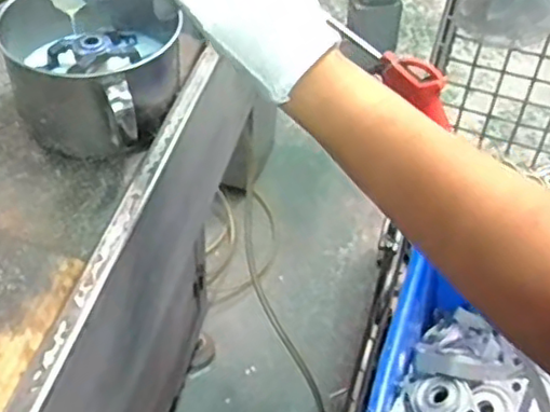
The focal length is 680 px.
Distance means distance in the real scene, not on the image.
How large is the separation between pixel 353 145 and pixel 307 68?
0.050m

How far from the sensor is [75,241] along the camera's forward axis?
18.21 inches

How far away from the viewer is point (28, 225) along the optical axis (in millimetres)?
463

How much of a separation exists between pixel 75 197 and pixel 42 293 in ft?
0.313

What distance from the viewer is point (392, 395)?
2.811 ft

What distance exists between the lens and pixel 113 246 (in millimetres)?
420

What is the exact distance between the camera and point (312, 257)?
60.68 inches

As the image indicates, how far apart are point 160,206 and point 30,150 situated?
11.8 cm

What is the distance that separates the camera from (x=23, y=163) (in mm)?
506

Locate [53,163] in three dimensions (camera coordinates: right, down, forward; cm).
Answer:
(-16.9, -3.3, 50.9)

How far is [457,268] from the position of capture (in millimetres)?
396

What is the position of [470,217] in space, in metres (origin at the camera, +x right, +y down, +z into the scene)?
(0.103, 0.005, 0.377)

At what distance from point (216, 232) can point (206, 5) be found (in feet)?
4.055

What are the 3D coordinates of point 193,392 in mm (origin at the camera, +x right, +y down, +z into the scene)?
(-155, 342, 1304)

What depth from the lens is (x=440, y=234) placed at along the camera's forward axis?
387mm

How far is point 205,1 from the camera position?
0.355m
